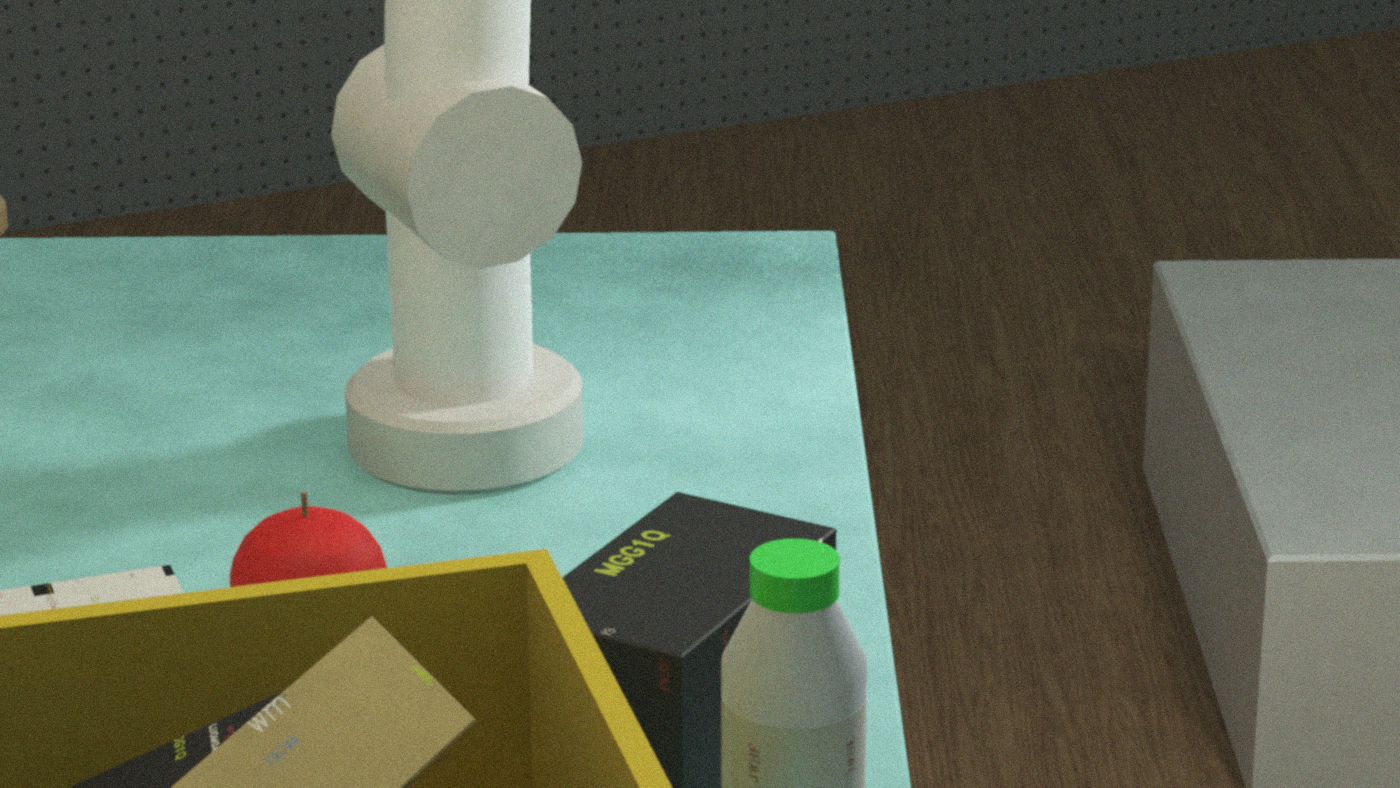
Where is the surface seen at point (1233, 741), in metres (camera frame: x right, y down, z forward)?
(0.454, 0.296, 2.808)

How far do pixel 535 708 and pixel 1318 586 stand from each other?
1.621 m

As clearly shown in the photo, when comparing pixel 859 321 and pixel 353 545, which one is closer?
pixel 353 545

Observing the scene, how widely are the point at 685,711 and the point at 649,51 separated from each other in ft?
10.360

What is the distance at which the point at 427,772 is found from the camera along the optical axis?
1.039 m

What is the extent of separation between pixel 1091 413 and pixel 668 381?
1.963 m

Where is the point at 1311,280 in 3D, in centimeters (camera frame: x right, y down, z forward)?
(59.2, -11.0, 319.4)

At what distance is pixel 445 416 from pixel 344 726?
439mm

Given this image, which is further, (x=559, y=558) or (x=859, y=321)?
(x=859, y=321)

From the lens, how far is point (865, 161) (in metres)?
4.221

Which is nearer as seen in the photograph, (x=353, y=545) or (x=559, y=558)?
(x=353, y=545)

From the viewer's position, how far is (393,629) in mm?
1106

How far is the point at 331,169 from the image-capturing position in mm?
4144

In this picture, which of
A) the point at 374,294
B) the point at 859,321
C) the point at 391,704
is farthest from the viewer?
the point at 859,321

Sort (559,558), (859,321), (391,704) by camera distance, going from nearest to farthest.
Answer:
(391,704)
(559,558)
(859,321)

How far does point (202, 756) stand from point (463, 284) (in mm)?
416

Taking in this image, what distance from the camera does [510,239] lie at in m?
1.411

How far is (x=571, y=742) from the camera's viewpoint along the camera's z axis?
106.7 cm

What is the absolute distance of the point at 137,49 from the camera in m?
3.983

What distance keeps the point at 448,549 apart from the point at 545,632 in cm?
31.0

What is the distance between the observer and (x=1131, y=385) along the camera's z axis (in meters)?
3.545

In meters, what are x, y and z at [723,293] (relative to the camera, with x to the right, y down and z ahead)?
(0.012, -0.051, 1.664)

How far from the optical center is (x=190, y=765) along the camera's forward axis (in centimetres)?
104.6
